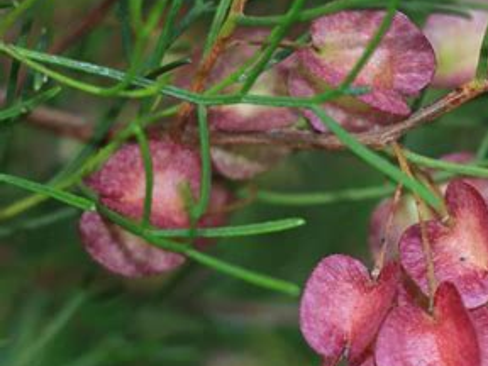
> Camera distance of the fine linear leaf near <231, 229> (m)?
It's about 0.206 meters away.
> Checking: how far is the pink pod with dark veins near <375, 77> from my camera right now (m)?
That's 0.211 meters.
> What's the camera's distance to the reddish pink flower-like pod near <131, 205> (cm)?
It's about 22.2 centimeters away.
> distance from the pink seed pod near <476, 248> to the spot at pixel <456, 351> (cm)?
That's roughly 1.1 centimeters.
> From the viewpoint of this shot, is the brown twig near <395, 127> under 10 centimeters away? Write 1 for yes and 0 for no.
0
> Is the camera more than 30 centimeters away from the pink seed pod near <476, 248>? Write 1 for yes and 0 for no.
0
